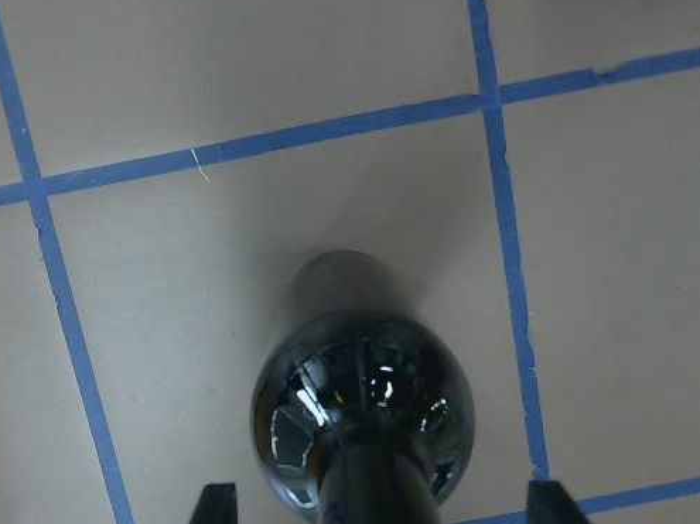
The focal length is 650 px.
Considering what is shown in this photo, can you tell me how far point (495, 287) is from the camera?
0.36m

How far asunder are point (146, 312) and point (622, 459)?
28.3 centimetres

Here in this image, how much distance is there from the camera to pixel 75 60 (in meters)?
0.33

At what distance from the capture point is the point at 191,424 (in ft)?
1.20

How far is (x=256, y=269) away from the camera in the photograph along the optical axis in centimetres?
35.1

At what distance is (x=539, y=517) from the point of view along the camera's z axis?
0.469ft

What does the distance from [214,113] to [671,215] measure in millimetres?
249

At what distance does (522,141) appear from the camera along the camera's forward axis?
1.136 feet

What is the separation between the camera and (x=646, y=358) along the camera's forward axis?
0.37m

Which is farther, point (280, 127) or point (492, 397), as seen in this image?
point (492, 397)

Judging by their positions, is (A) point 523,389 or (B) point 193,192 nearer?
(B) point 193,192

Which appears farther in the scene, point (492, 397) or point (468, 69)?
point (492, 397)

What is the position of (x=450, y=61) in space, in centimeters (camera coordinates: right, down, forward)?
(5.1, -10.3, 33.8)

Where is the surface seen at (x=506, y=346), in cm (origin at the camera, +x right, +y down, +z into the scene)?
(8.7, 4.7, 36.5)

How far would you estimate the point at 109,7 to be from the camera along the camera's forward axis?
0.33 meters

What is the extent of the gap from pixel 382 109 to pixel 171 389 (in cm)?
19.1

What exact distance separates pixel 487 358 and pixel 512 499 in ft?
0.29

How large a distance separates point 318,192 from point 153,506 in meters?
0.20

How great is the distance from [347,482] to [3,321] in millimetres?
276

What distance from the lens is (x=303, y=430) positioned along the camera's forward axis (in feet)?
0.62

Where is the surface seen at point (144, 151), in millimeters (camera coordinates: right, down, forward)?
(-107, -57, 338)
